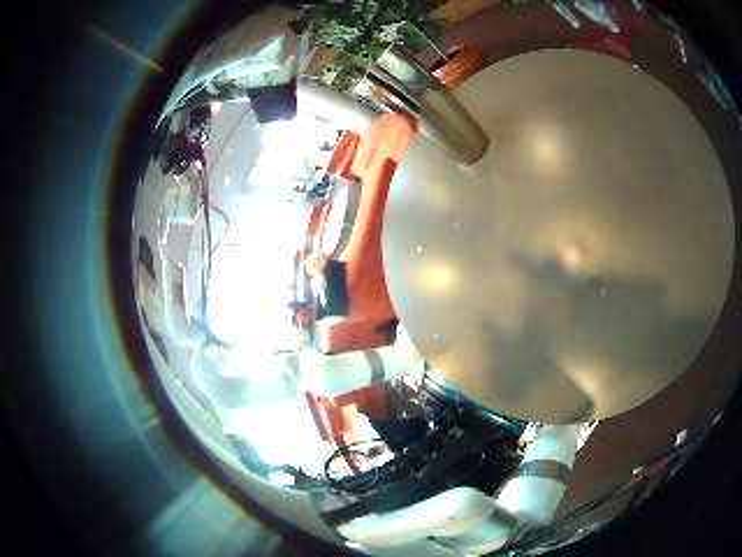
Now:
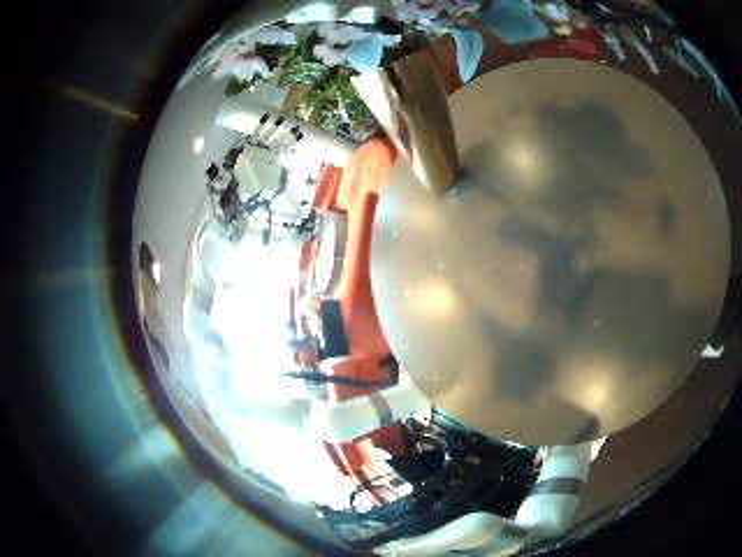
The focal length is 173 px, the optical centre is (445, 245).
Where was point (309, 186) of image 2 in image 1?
[325, 152]
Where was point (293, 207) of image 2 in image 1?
[306, 172]
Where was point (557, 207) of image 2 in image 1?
[570, 193]
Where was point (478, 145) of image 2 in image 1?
[505, 126]
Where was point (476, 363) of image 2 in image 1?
[474, 326]
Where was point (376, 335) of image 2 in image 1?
[378, 299]
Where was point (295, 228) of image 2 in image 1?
[307, 192]
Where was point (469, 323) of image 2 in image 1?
[473, 288]
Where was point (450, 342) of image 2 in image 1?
[453, 305]
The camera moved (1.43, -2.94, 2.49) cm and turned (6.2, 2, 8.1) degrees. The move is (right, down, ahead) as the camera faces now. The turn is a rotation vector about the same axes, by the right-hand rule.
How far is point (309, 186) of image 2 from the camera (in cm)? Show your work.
Same point in image 1: (325, 152)
Lens distortion: too large to triangulate
Estimated depth ≈ 416.6 cm
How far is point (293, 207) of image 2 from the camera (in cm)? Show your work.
Same point in image 1: (306, 172)
Lens distortion: too large to triangulate
Estimated depth ≈ 391.5 cm
